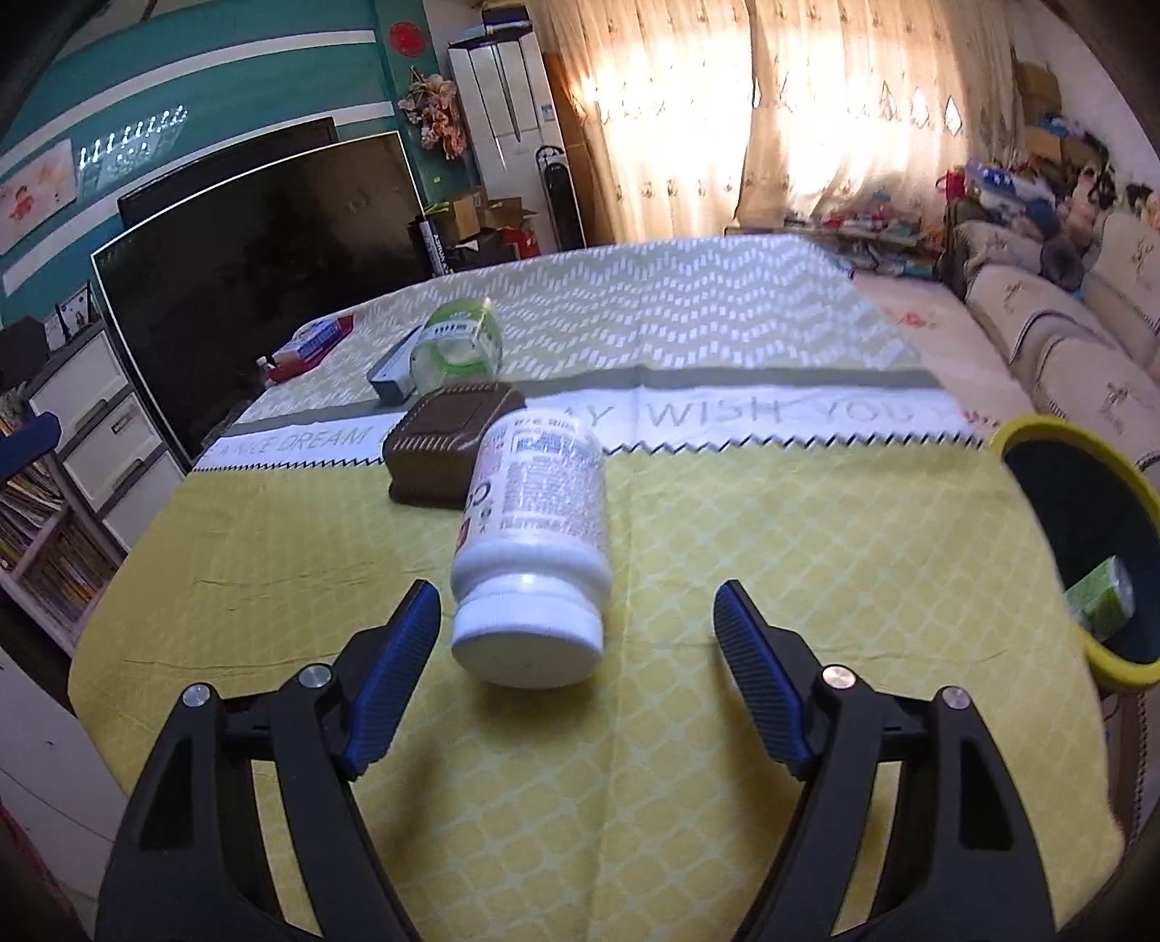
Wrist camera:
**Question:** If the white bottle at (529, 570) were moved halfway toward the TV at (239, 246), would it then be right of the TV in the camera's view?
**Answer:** yes

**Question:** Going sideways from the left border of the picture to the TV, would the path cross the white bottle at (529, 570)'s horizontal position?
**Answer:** no

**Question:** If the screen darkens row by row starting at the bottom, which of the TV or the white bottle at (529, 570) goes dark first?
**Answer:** the white bottle

